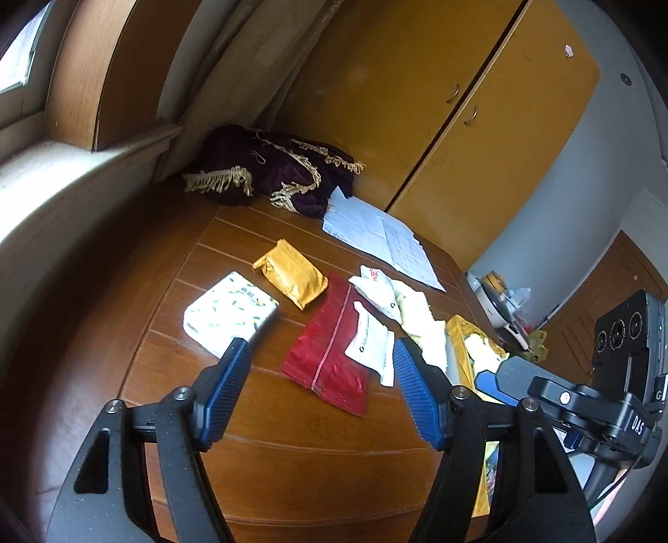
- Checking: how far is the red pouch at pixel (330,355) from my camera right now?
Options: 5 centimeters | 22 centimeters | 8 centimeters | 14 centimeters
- 22 centimeters
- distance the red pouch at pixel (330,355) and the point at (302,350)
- 3 centimeters
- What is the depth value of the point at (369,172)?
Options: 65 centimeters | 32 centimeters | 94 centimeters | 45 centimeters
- 65 centimeters
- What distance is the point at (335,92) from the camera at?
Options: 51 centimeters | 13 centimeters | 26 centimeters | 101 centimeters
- 51 centimeters
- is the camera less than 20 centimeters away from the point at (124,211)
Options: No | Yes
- No
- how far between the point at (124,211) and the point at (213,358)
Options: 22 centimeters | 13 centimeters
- 22 centimeters
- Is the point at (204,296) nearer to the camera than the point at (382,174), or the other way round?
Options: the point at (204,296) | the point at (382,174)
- the point at (204,296)
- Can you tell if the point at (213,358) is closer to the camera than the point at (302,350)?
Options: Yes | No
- Yes
